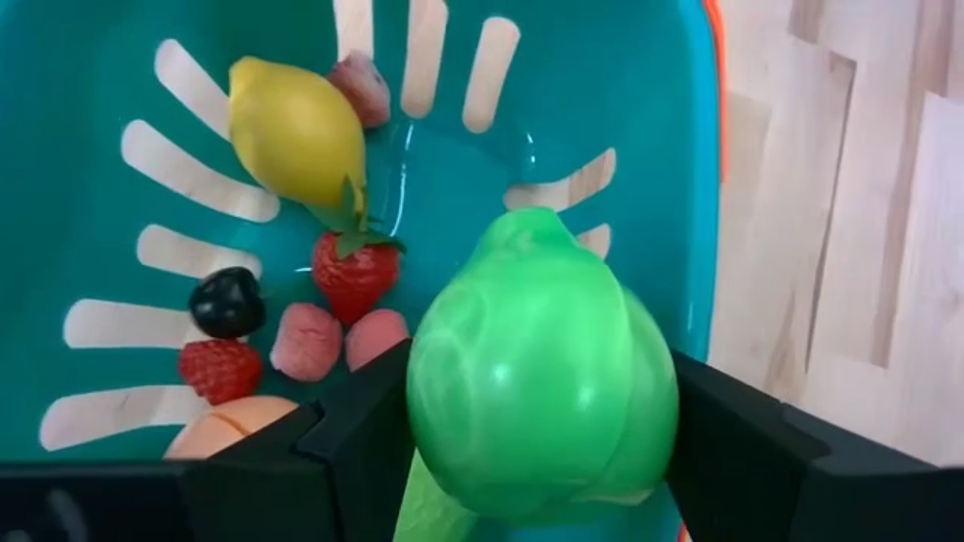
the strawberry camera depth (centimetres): 16.9
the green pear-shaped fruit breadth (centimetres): 4.9
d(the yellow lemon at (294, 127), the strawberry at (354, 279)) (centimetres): 5.3
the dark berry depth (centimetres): 16.7
